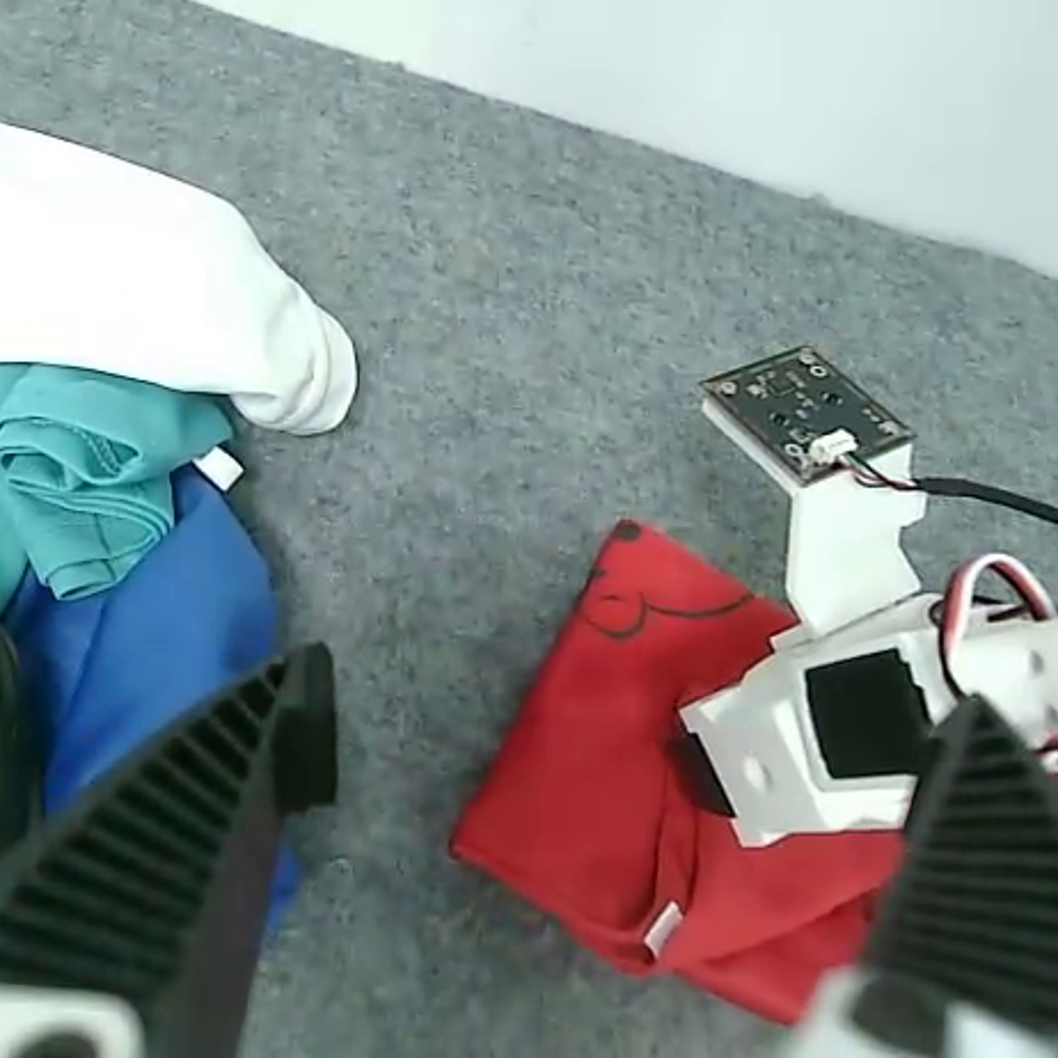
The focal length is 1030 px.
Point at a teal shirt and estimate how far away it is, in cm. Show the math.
Pixel: (44, 475)
Edges: (46, 584), (63, 370)
Apparent size = √((63 − 46)² + (584 − 370)²) = 215 px
Actual size ≈ 6.2 cm
Distance from the camera = focal length × actual size / apparent size = 1030 × 6.2 / 215 = 29.7 cm
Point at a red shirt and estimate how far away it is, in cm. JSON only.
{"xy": [585, 818], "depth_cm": 31.9}
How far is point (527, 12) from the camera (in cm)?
44.4
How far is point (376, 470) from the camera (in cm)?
38.1
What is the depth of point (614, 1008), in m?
0.323
